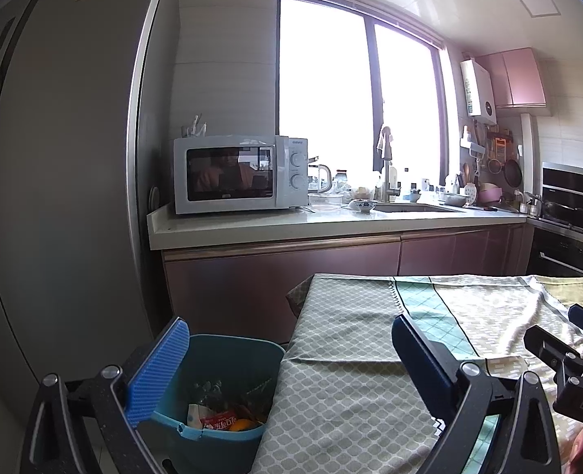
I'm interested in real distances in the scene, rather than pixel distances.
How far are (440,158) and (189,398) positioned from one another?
2159 mm

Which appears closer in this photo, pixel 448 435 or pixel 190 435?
pixel 448 435

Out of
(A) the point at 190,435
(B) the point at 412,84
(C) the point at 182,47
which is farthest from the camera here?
(B) the point at 412,84

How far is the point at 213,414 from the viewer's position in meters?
0.334

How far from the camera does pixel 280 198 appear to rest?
0.820 m

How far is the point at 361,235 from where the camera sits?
2.427 feet

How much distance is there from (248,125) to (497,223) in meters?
1.397

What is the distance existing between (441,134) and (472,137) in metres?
0.276

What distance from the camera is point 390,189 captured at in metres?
1.331

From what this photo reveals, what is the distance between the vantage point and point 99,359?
0.455 metres

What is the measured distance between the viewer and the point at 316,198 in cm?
101.0

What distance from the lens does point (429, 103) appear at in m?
1.580

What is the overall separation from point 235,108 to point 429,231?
0.998 meters

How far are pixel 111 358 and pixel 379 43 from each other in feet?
7.245

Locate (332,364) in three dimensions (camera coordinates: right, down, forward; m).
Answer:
(0.047, 0.144, 0.258)

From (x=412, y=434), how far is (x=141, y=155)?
2.331ft

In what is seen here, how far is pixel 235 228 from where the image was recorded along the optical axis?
60.8 cm

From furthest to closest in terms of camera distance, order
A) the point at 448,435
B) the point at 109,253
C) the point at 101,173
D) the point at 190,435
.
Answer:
the point at 109,253 > the point at 101,173 > the point at 190,435 > the point at 448,435

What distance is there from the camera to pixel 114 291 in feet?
1.475

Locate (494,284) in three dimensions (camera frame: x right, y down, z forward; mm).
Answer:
(468, 102, 431)

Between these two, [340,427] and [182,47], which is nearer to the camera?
[340,427]

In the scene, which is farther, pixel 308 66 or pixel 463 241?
pixel 308 66

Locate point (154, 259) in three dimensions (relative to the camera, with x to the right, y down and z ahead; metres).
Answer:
(-0.357, 0.057, 0.584)
